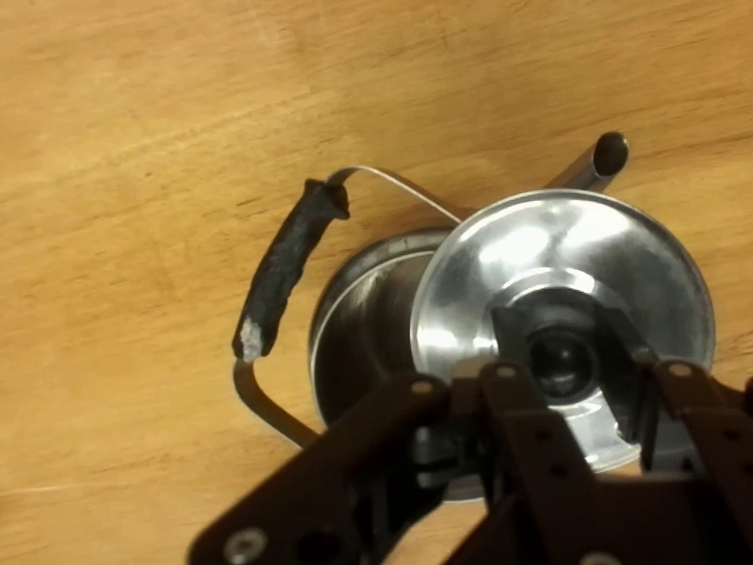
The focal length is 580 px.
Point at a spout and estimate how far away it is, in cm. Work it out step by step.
Position in the image: (588, 175)
Edges: (579, 156), (605, 186)
Size in the image = √((605 − 579)² + (186 − 156)²) = 40 px
Real size ≈ 1.3 cm
Depth = focal length × real size ÷ size in the image = 580 × 1.3 ÷ 40 = 18.9 cm
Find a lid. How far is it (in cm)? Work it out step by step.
Position in the image: (564, 238)
Edges: (418, 287), (700, 274)
Size in the image = √((700 − 418)² + (287 − 274)²) = 282 px
Real size ≈ 8.7 cm
Depth = focal length × real size ÷ size in the image = 580 × 8.7 ÷ 282 = 17.9 cm
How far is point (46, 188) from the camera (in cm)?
27.3
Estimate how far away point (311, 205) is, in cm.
20.3
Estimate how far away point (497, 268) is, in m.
0.180
